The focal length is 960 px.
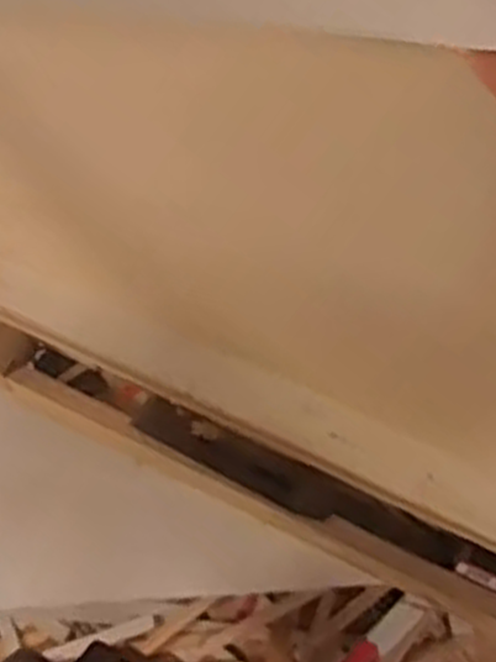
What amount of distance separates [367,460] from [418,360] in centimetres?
7.2

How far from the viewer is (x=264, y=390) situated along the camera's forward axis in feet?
2.104

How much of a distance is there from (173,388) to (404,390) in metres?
0.152

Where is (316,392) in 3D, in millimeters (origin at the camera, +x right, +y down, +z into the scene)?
(44, 38, 632)

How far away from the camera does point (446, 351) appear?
60.3cm

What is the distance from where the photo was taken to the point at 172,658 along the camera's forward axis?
1.292 meters

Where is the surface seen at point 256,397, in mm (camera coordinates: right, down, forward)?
(5, 42, 643)

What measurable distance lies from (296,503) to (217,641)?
0.539 metres

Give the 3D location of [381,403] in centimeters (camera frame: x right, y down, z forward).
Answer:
(8.4, 4.4, 61.9)

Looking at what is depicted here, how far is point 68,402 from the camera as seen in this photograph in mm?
852

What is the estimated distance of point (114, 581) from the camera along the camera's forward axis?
4.289ft

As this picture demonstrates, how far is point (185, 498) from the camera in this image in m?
1.309

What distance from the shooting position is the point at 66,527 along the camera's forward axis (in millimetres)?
1318

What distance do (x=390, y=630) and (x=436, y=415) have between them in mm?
767

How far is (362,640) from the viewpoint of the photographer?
1.299 m

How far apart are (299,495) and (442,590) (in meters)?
0.137

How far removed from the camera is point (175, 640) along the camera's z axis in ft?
4.242
